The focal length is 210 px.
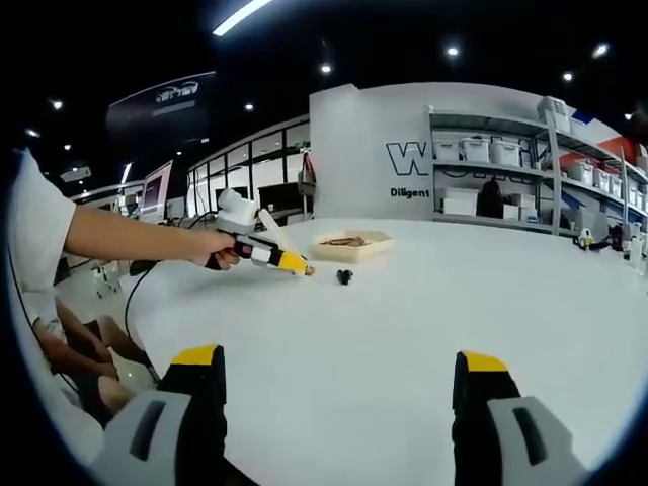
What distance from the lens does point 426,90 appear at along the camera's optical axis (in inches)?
76.90

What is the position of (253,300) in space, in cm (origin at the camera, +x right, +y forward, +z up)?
(-12.1, 29.8, -6.6)

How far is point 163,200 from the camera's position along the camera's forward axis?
60.6 cm

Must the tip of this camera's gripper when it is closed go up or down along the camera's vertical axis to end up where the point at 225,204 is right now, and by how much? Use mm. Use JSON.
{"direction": "up", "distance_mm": 141}

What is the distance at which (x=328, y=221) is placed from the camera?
3.851 feet

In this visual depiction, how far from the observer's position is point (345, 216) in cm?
285.4

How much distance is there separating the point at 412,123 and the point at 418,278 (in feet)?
8.81

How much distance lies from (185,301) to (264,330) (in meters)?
0.18

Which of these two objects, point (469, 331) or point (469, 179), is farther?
point (469, 179)

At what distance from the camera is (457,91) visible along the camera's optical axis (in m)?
1.77

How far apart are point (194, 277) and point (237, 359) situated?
31.4cm

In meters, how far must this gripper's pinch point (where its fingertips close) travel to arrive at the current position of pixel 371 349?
0.07

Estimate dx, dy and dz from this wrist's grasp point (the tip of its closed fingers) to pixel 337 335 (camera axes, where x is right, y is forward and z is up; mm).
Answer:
(-8, 88, -29)

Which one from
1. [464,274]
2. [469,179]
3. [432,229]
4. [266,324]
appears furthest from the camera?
[469,179]

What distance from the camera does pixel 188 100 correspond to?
1.783 feet

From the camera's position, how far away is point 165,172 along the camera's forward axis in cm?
61.0

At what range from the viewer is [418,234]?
0.71 meters

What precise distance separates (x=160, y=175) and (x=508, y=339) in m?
1.11

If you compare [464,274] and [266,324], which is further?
[464,274]

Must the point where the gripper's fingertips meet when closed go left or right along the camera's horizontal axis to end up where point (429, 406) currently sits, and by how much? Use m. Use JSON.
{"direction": "right", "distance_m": 0.057}

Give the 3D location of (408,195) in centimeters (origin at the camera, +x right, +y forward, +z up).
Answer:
(92.8, 251.6, 75.6)

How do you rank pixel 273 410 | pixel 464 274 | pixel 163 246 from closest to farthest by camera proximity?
pixel 273 410 < pixel 163 246 < pixel 464 274

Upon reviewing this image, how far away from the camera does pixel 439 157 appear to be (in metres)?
1.80

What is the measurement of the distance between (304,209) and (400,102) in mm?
1964

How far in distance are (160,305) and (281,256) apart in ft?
0.79

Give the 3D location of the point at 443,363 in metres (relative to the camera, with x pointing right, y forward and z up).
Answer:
(0.097, 0.155, -0.096)

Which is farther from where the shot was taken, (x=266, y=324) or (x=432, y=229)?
(x=432, y=229)
